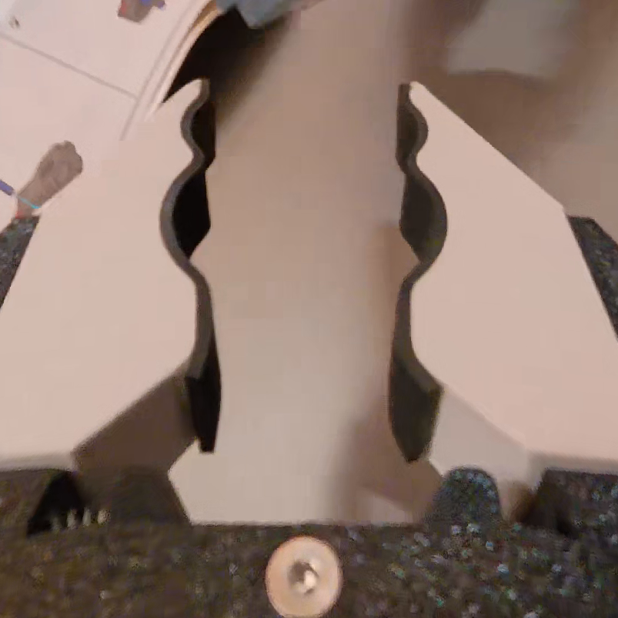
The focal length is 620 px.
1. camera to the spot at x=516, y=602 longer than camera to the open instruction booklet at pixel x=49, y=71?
Nope.
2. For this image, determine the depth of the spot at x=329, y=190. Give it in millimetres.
222 millimetres.
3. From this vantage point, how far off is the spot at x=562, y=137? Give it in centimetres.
20.0 centimetres.
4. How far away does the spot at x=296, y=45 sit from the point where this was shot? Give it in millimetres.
247 millimetres.
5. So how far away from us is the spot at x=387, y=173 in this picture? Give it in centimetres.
21.7 centimetres.
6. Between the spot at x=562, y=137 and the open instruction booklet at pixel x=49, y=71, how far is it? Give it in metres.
0.207 metres.
